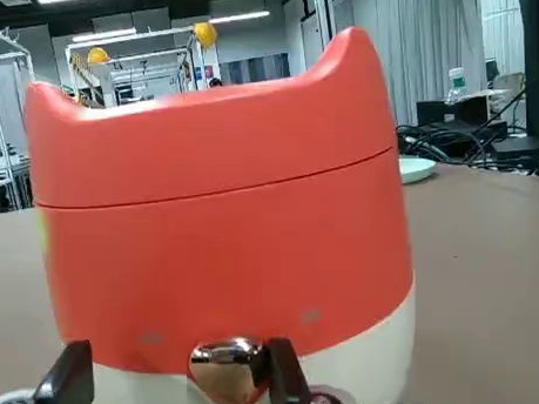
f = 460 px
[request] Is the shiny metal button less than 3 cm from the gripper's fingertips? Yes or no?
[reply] yes
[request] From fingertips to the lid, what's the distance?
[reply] 7.6 cm from the fingertips.
